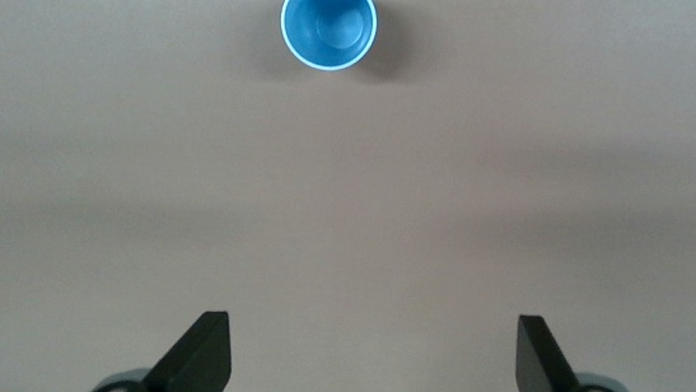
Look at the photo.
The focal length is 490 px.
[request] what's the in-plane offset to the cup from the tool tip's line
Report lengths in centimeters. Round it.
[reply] 7 centimetres to the left and 16 centimetres up.
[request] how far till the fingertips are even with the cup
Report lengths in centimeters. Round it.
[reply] About 36 centimetres.
